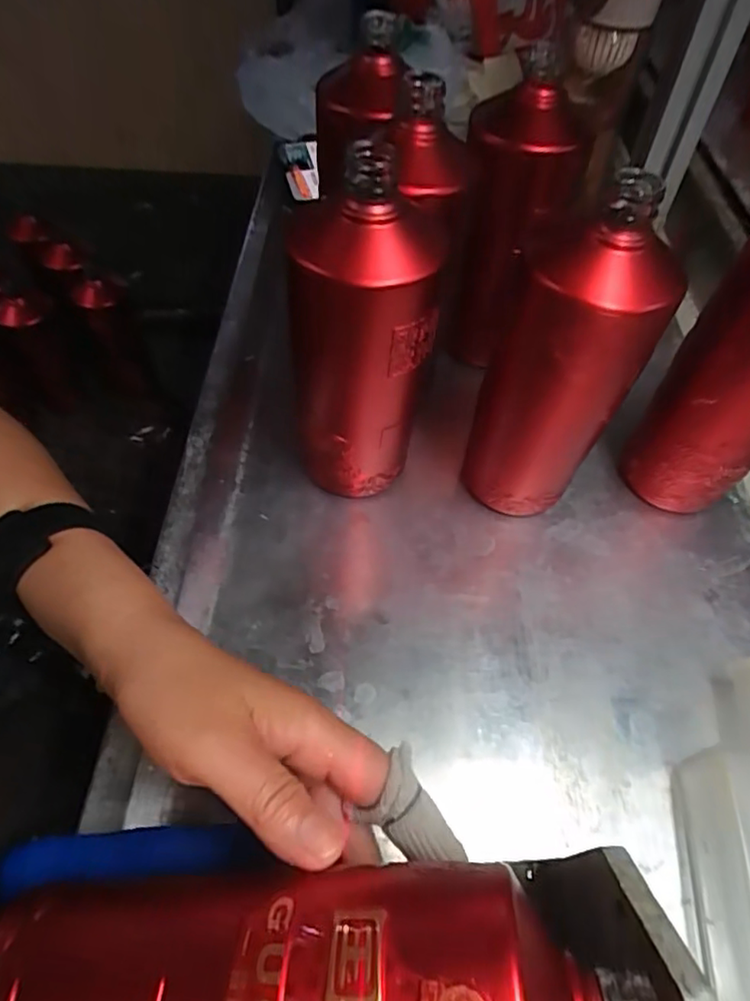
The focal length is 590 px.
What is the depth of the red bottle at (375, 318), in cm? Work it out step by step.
Opposite edges: (359, 140), (373, 496)
Physical span ≈ 21.8 cm
Span in pixels = √((373 − 359)² + (496 − 140)²) = 356 px
Depth = focal length × physical span ÷ span in pixels = 590 × 21.8 ÷ 356 = 36.1 cm
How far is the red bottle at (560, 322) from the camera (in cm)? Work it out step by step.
Opposite edges: (659, 177), (479, 502)
Physical span ≈ 22.7 cm
Span in pixels = √((659 − 479)² + (502 − 177)²) = 372 px
Depth = focal length × physical span ÷ span in pixels = 590 × 22.7 ÷ 372 = 36.0 cm
